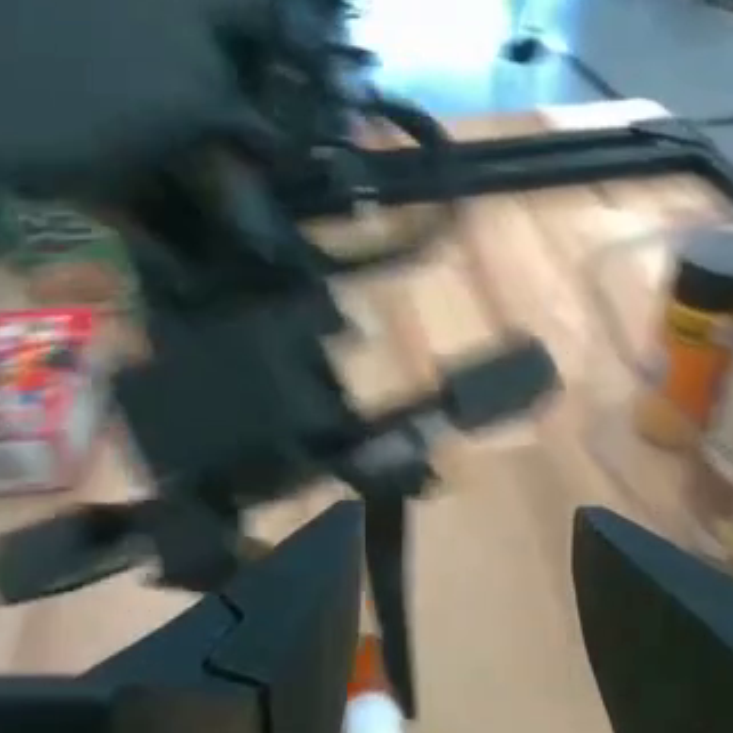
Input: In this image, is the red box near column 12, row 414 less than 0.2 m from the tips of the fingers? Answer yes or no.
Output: No
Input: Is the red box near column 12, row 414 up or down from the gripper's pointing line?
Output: Down
